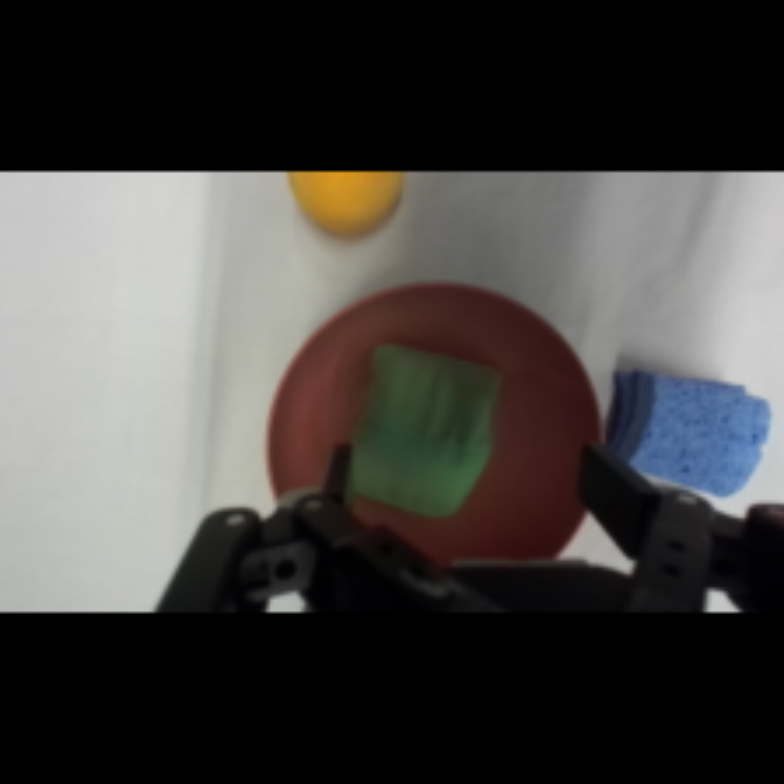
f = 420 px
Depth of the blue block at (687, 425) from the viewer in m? Looks like 0.237 m.
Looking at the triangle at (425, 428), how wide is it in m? Just about 0.079 m.
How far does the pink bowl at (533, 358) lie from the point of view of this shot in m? It's 0.235 m away.
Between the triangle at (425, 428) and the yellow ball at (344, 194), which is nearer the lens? Pretty sure it's the yellow ball.
